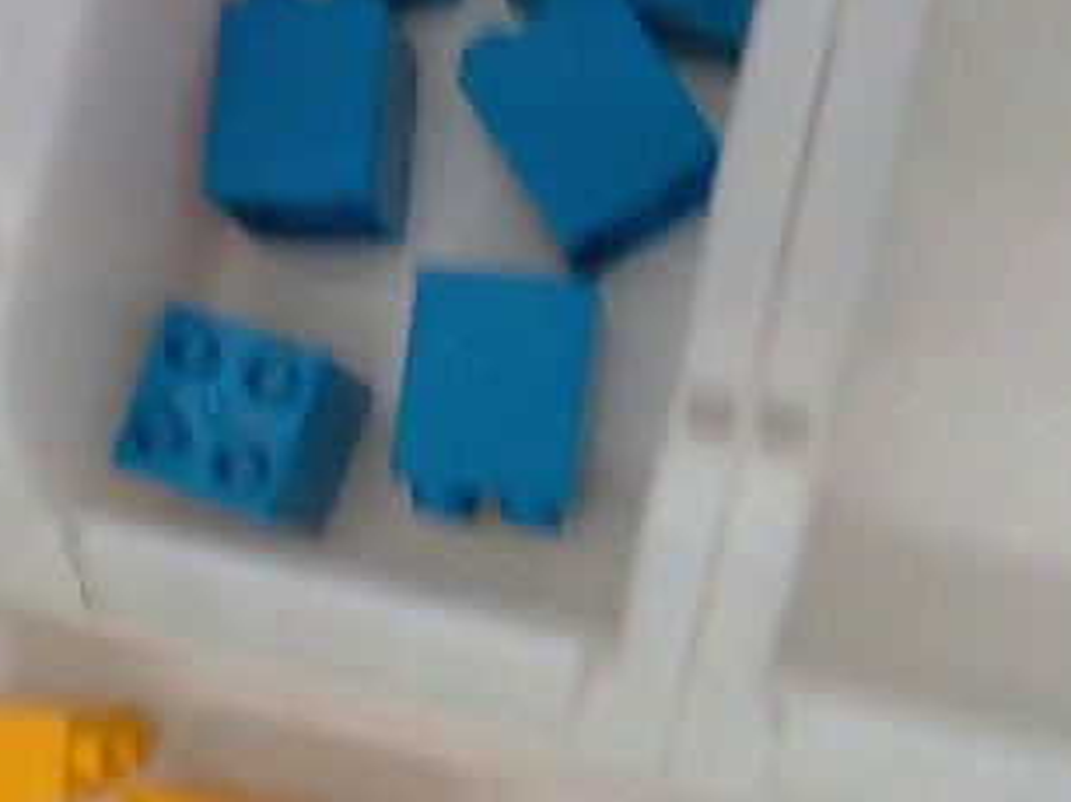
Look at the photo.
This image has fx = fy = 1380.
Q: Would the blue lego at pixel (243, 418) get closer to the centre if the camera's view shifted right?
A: No.
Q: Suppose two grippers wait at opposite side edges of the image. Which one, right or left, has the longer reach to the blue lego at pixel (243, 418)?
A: Right.
